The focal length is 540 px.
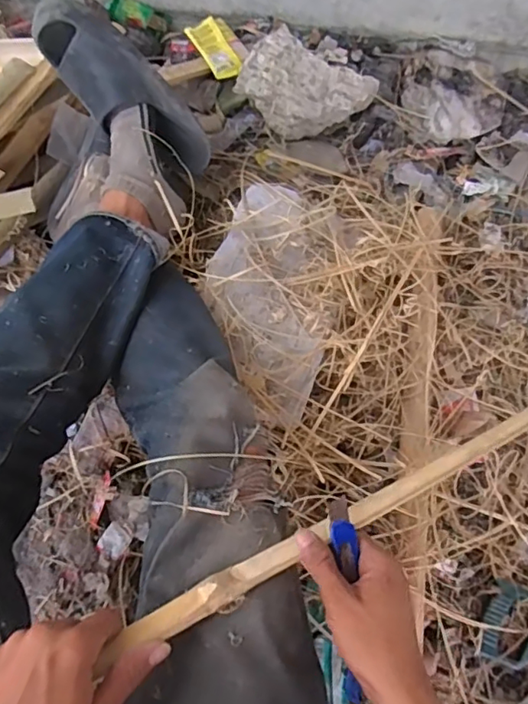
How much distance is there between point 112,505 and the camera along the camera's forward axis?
0.69 m

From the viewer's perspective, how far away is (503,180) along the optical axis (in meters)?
1.01

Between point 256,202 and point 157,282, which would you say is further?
point 256,202

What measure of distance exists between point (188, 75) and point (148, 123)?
1.011ft

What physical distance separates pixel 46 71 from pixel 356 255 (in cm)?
53.1

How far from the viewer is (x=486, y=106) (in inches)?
42.18

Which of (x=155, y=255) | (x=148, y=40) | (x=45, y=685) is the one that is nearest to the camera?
(x=45, y=685)

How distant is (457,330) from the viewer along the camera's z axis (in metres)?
0.83

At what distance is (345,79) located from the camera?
0.97m

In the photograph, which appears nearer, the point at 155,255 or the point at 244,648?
the point at 244,648

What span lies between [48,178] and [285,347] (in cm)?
44.9

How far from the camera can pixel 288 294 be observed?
2.448 ft

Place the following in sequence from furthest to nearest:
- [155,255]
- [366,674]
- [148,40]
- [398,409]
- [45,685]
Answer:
[148,40] > [398,409] > [155,255] > [366,674] > [45,685]

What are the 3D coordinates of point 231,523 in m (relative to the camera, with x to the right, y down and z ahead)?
(-0.028, 0.147, 0.463)

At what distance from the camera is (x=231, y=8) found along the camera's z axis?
3.386ft

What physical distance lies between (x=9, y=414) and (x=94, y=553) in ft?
0.87

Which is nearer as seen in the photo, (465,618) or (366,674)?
(366,674)

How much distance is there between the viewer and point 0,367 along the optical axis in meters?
0.52

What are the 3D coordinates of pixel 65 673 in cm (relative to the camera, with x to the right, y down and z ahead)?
(-12.5, 20.3, 34.1)

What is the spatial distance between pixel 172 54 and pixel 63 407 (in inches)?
31.11

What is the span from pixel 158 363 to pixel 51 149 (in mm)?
438

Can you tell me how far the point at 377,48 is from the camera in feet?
3.52

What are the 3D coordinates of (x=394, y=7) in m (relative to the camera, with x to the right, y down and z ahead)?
(0.248, -0.655, 1.025)
